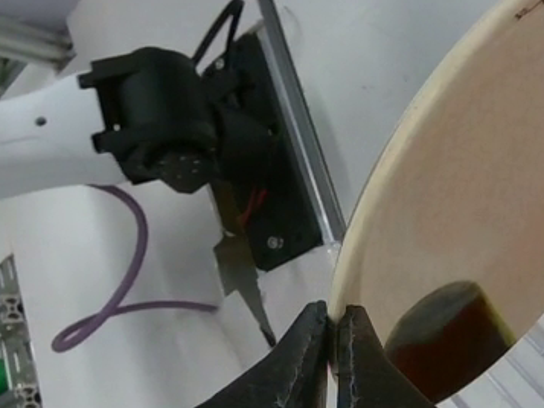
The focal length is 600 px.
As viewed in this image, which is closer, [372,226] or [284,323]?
[372,226]

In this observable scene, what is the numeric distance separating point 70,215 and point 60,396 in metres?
0.217

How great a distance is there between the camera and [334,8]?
477 mm

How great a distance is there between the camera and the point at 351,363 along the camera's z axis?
0.100 metres

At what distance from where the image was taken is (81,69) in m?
0.721

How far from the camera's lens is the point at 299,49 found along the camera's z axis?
50.0 cm

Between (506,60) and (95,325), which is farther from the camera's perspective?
(95,325)

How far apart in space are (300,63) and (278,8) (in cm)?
5.7

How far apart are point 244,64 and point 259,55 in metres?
0.018

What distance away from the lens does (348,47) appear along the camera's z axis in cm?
46.4

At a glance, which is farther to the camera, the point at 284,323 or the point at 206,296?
the point at 206,296

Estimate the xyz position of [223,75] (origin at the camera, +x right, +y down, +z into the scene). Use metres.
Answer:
(-0.040, -0.111, 0.540)

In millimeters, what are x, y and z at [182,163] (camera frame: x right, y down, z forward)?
(-58, -26, 414)

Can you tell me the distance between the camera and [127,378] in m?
0.648

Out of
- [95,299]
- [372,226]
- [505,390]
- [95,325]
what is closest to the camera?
[372,226]

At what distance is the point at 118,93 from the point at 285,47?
159 mm

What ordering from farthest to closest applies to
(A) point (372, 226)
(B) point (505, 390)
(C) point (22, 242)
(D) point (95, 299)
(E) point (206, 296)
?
1. (C) point (22, 242)
2. (D) point (95, 299)
3. (E) point (206, 296)
4. (B) point (505, 390)
5. (A) point (372, 226)

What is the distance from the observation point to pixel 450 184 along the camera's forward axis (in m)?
0.164

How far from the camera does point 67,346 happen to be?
1.421 feet

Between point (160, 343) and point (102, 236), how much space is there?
0.490 feet

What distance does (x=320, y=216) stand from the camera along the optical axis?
1.530 feet

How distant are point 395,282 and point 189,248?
439mm

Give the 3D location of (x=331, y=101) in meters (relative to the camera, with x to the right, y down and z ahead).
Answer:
(0.047, -0.080, 0.473)
